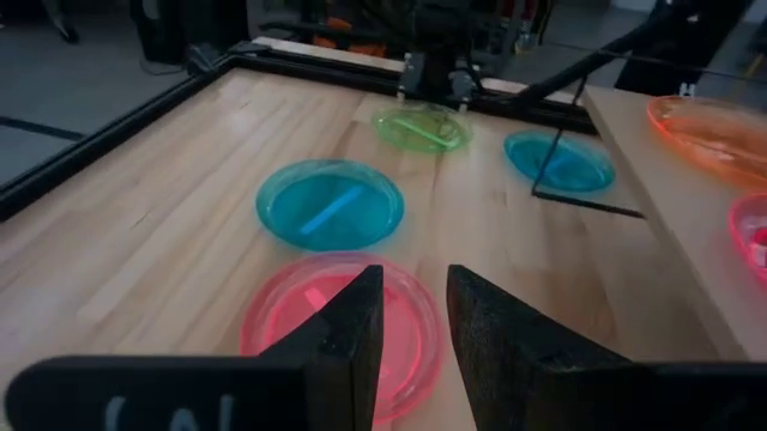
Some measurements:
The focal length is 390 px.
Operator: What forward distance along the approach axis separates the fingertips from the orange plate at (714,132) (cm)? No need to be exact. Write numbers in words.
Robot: twenty-four centimetres
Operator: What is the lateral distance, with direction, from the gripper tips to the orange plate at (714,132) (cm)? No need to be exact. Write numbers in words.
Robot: twenty-seven centimetres to the right
